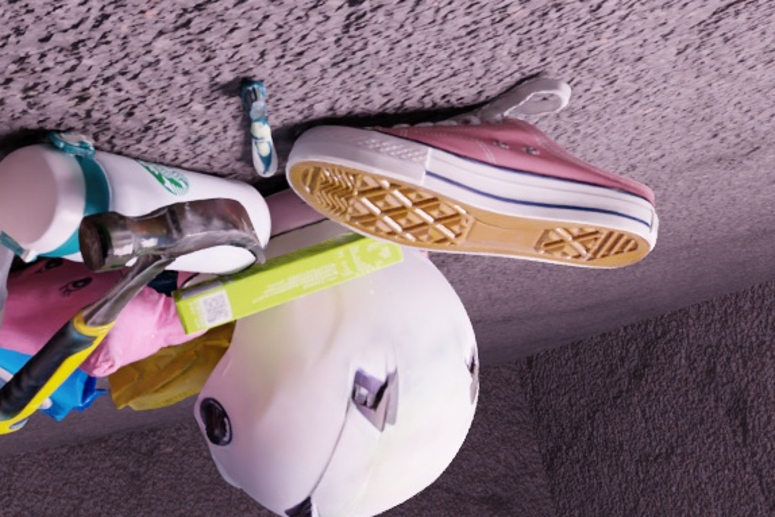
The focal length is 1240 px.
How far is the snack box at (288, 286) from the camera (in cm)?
86.5
